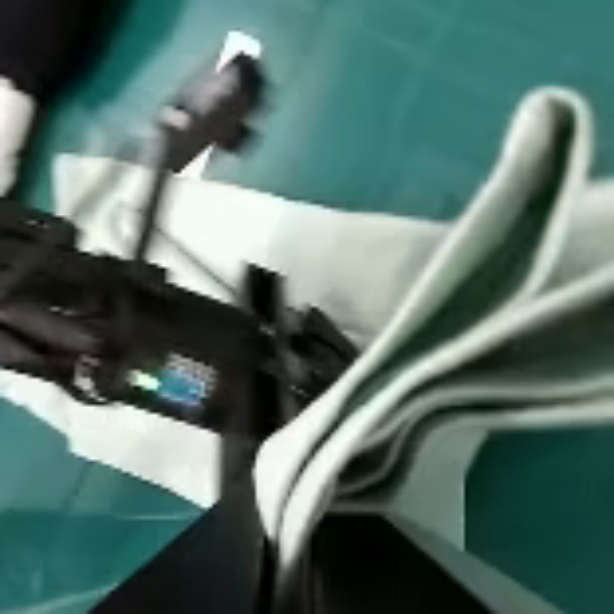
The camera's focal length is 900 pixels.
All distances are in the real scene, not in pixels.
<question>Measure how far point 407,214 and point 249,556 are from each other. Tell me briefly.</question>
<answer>Roughly 33.8 centimeters.</answer>
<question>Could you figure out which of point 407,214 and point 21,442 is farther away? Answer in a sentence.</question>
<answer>It would be point 21,442.</answer>
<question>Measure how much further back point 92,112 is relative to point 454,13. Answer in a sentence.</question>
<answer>Point 92,112 sits 18.3 centimeters further back.</answer>
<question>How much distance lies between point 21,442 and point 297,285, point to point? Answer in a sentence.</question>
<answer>It's about 29.1 centimeters.</answer>
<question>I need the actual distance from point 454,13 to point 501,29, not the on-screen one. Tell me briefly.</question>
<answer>~2.9 centimeters</answer>
